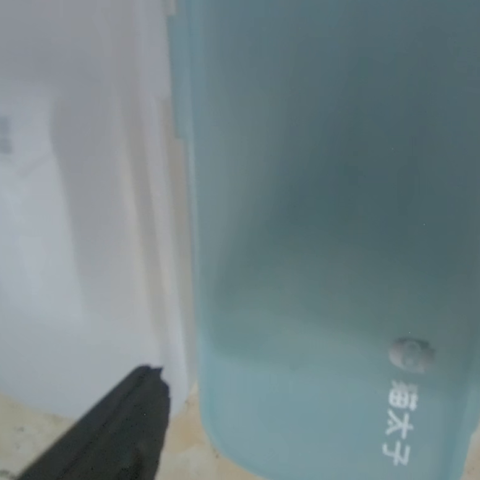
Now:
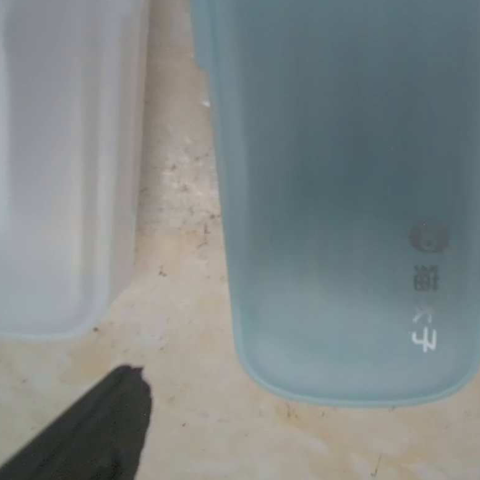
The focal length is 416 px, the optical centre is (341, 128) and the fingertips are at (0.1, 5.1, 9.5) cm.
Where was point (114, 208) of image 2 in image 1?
[179, 294]
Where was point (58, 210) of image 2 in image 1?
[128, 298]
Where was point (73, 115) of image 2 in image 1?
[127, 205]
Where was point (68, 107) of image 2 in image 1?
[121, 198]
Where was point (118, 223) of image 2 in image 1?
[185, 308]
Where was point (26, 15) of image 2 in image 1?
[69, 113]
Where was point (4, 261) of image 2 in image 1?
[87, 352]
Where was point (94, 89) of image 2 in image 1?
[146, 176]
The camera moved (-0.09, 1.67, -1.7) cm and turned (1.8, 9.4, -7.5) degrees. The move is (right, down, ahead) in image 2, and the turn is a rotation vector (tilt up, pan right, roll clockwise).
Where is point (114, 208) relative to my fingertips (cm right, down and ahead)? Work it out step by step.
Match in image 1: (179, 294)
Lens distortion: small
With the camera's turn undone = (179, 294) rotated by (-1.8, -9.4, 7.5) degrees = (67, 295)
Disparity in y = 295 - 208 = 87 px
Pixels from centre = 295 - 128 = 167 px
Depth = (focal length × move down - pixels from centre × move ahead) / disparity = (416 × 1.67 - 167 × (-1.7)) / 87 = (694.72 - (-283.9)) / 87 = 978.62 / 87 = 11.2 cm
Right of the camera ≈ -6.1 cm
Down from the camera ≈ 2.0 cm
From the fingertips = (right, down, depth) - fingertips = (-6.1, 2.0, 11.2) - (0.1, 5.1, 9.5) = (-6.2, -3.1, 1.7) cm
Between the fingers? no
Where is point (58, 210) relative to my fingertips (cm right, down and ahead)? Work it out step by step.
Match in image 1: (128, 298)
Lens distortion: small
With the camera's turn undone = (128, 298) rotated by (-1.8, -9.4, 7.5) degrees = (4, 296)
Disparity in y = 296 - 210 = 86 px
Pixels from centre = 296 - 128 = 168 px
Depth = (focal length × move down - pixels from centre × move ahead) / disparity = (416 × 1.67 - 168 × (-1.7)) / 86 = (694.72 - (-285.6)) / 86 = 980.32 / 86 = 11.4 cm
Right of the camera ≈ -7.8 cm
Down from the camera ≈ 2.1 cm
From the fingertips = (right, down, depth) - fingertips = (-7.8, 2.1, 11.4) - (0.1, 5.1, 9.5) = (-7.9, -3.0, 1.9) cm
Between the fingers? no
